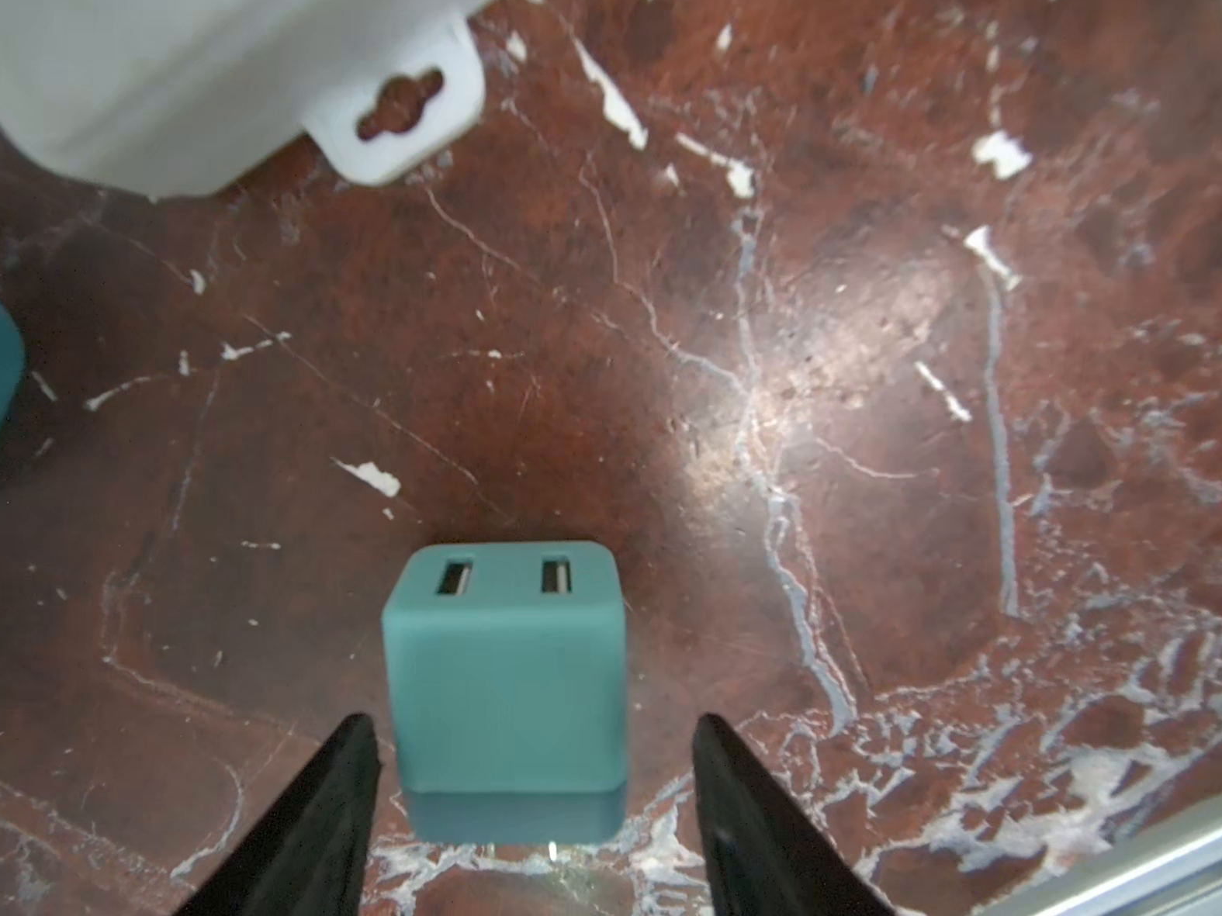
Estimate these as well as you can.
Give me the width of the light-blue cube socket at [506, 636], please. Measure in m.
0.038
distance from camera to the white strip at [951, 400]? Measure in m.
0.095
